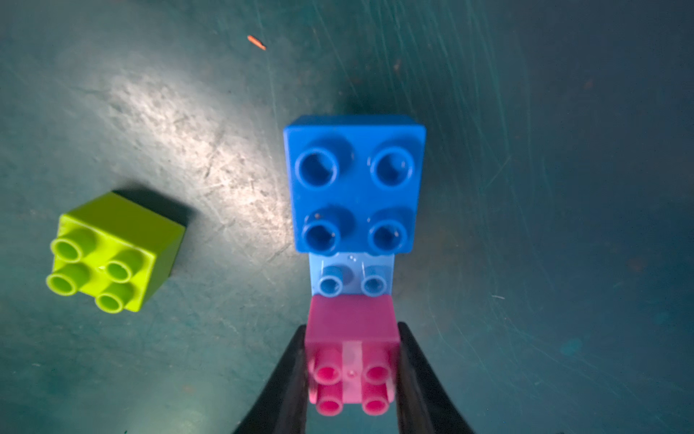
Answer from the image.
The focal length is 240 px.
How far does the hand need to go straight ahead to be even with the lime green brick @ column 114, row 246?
Approx. 1.0 centimetres
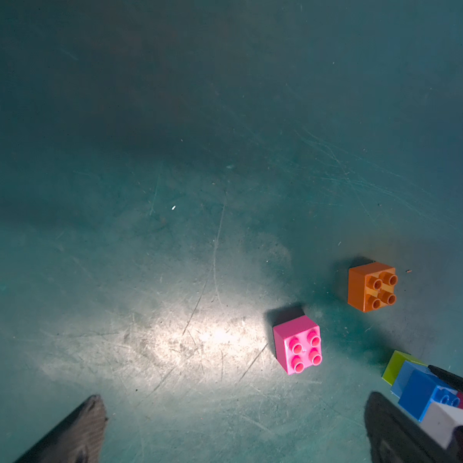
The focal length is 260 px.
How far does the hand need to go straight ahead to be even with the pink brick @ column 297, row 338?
Approx. 8.2 centimetres
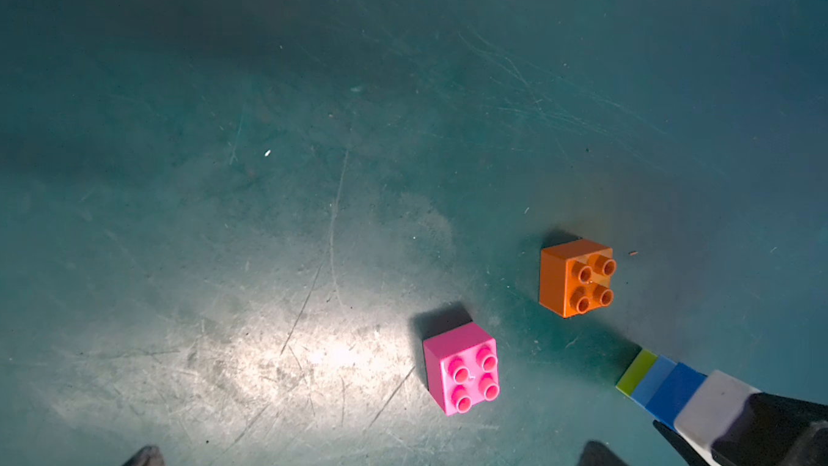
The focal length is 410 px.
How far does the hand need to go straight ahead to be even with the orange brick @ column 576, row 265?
Approx. 11.3 centimetres
